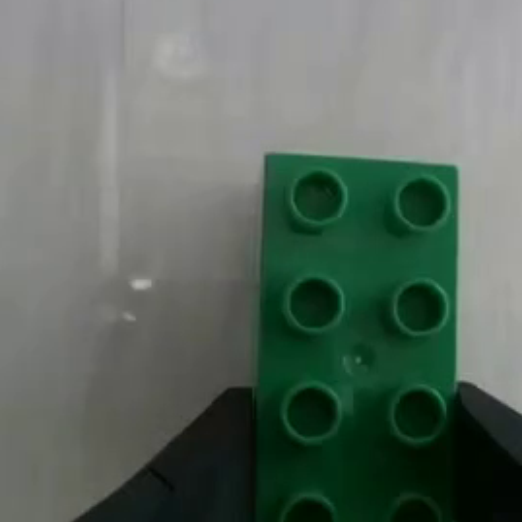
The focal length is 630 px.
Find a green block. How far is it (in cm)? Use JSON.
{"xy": [359, 214], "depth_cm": 9.7}
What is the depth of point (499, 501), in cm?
7.9
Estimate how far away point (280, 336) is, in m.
0.094
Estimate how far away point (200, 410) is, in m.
0.111
